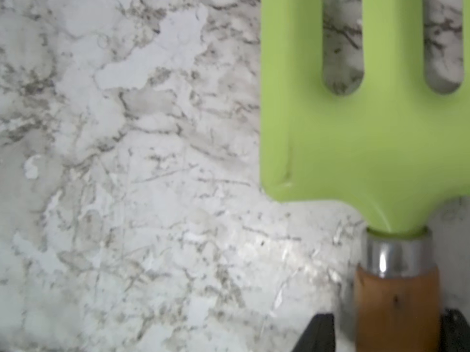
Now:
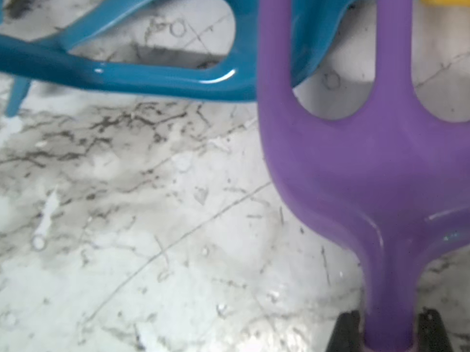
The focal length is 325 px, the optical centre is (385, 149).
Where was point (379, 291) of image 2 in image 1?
moved
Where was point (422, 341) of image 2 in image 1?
on the gripper
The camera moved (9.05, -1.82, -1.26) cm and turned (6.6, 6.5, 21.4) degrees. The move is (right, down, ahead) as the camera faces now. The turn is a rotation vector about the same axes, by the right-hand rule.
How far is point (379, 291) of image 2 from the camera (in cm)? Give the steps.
Same point in image 1: it moved, so can't triangulate
Estimated depth ≈ 7.3 cm
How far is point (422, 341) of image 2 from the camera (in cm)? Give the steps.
Same point in image 1: it moves with the camera, so can't triangulate
Estimated depth ≈ 7.3 cm
